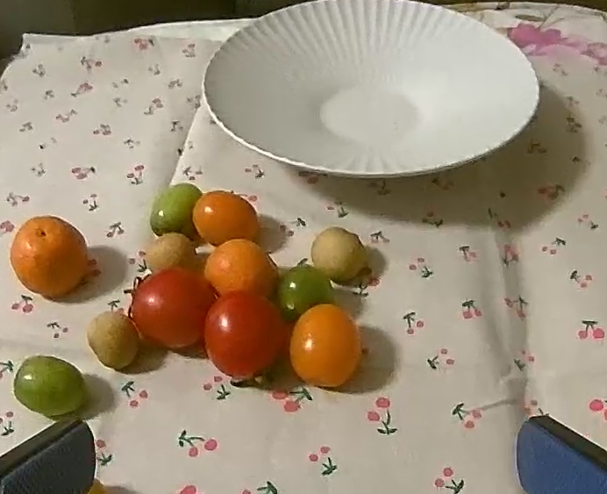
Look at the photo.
[INFO] the spot at pixel (346, 213) distance from lens (m): 0.37
[INFO] the spot at pixel (217, 269) z distance from camera (m): 0.31
[INFO] more distant of the fluted white ceramic plate located at (276, 61) / the spot at pixel (82, 470): fluted white ceramic plate located at (276, 61)
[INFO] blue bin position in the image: not in the image
